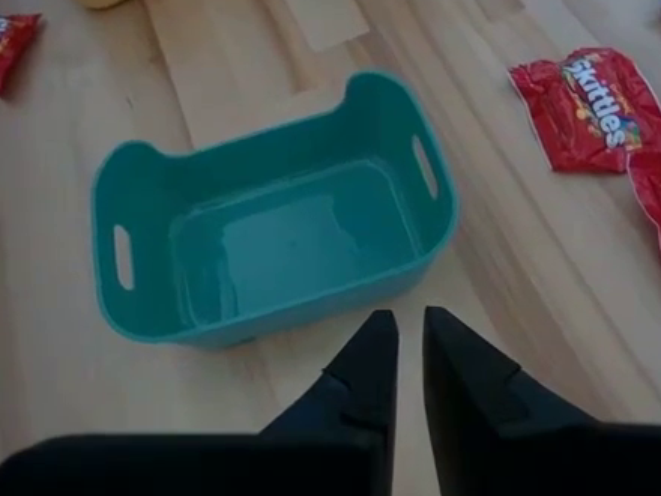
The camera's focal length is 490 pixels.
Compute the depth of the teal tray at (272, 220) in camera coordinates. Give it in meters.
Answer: 0.271 m
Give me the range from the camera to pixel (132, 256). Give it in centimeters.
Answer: 23.7 cm
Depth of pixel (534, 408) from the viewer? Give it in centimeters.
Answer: 6.2 cm
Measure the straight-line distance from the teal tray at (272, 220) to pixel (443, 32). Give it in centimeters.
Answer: 16.7 cm
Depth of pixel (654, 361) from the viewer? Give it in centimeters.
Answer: 21.8 cm
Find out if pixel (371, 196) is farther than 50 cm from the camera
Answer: No
